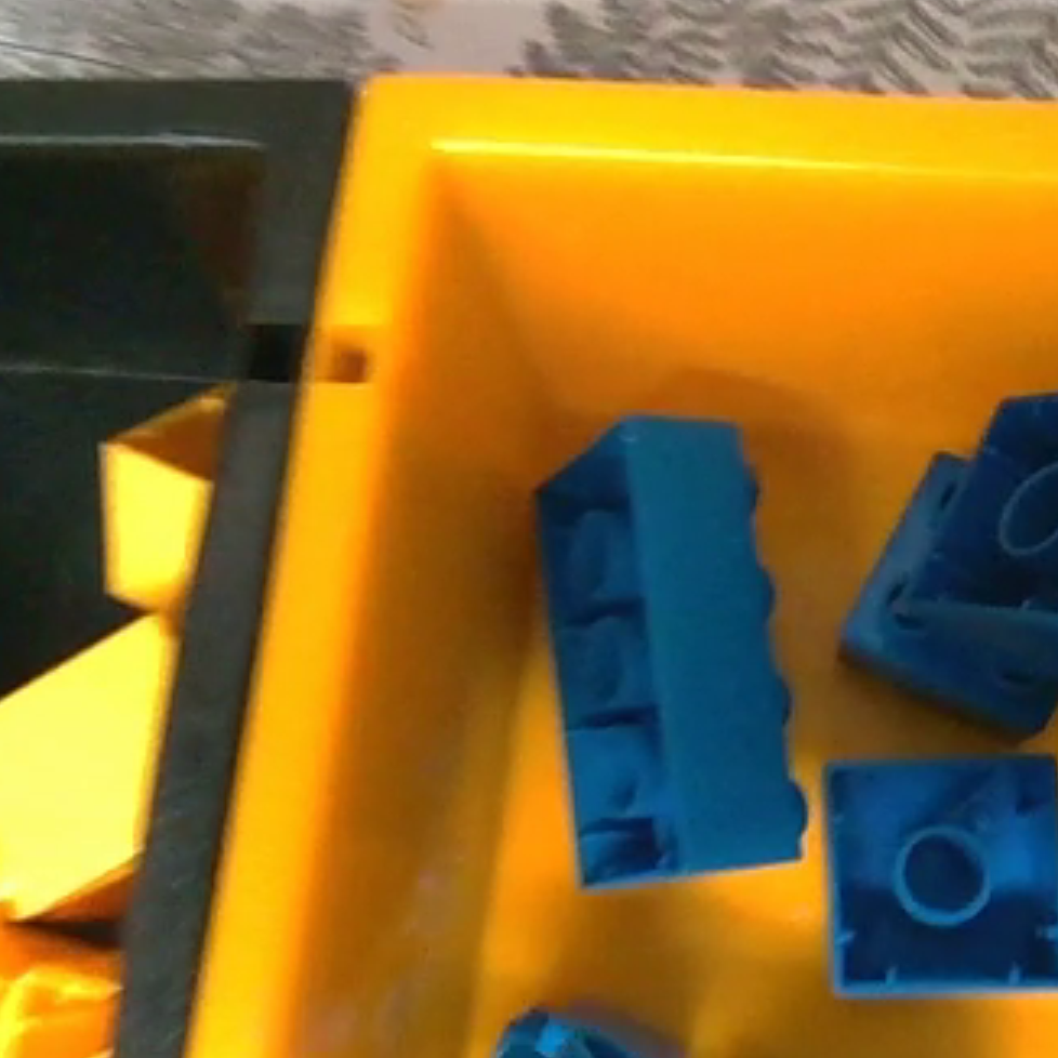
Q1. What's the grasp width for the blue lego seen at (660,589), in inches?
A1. 1.3 in

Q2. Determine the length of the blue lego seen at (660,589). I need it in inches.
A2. 2.5 in

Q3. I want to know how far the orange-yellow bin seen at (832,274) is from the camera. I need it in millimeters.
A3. 155 mm

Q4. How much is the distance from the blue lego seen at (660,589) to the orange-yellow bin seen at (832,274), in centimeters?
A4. 4.6 cm

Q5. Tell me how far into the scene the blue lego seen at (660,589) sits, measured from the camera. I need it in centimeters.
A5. 17.3 cm

